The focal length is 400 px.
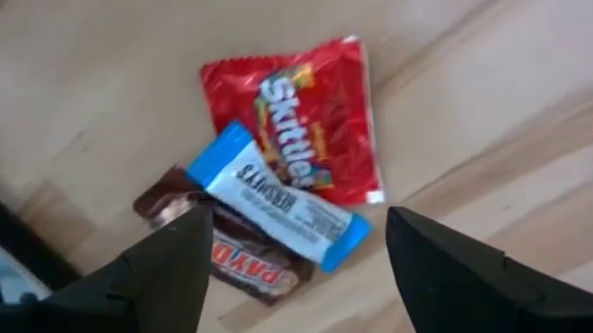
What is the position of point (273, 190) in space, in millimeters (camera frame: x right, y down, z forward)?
(-11, 11, 179)

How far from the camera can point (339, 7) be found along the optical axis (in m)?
0.175

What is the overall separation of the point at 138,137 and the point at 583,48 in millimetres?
212

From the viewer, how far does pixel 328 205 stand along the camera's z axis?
0.192 meters

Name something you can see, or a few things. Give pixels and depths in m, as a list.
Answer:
- blue-and-white bar (278,196): 0.180 m
- brown bar (225,250): 0.189 m

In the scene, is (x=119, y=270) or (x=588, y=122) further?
(x=588, y=122)

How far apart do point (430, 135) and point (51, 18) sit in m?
0.190

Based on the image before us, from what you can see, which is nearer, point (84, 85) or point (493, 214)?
point (84, 85)

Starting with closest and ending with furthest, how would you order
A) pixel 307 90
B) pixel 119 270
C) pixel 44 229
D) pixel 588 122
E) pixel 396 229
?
pixel 119 270, pixel 396 229, pixel 307 90, pixel 588 122, pixel 44 229

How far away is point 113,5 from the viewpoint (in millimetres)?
173

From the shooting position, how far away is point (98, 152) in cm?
19.9

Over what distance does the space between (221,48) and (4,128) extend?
0.409 feet

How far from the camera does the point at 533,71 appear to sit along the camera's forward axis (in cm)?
18.6

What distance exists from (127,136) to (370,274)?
151 mm

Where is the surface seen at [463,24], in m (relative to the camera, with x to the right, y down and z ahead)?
(0.073, -0.063, 0.178)

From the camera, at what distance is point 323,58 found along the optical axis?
0.550 feet

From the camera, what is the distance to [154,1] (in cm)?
17.3

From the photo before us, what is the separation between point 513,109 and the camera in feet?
0.631
